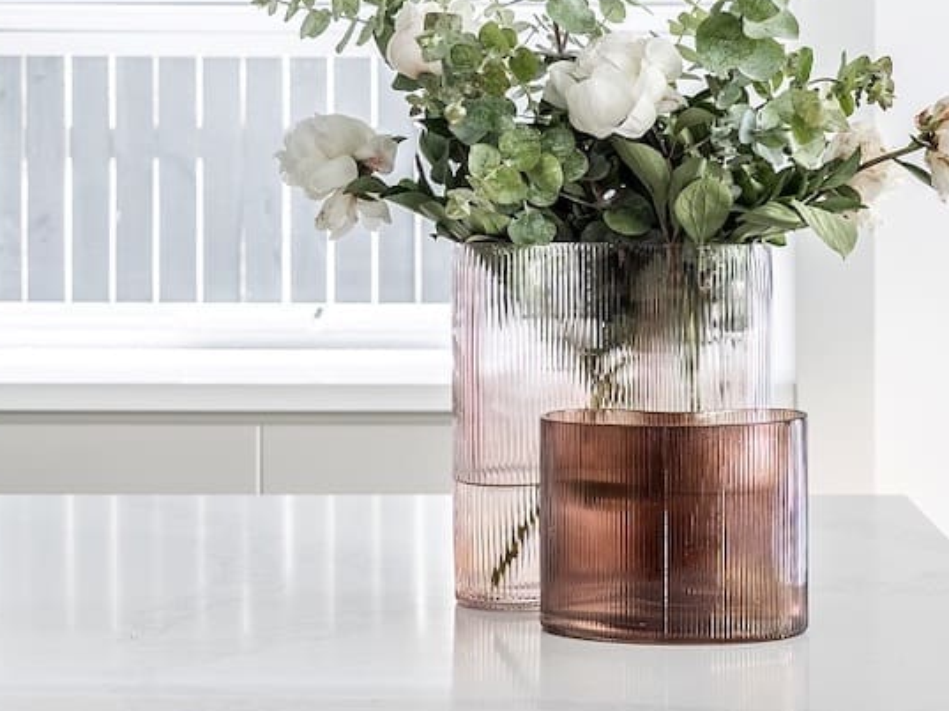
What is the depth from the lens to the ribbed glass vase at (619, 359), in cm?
150.4
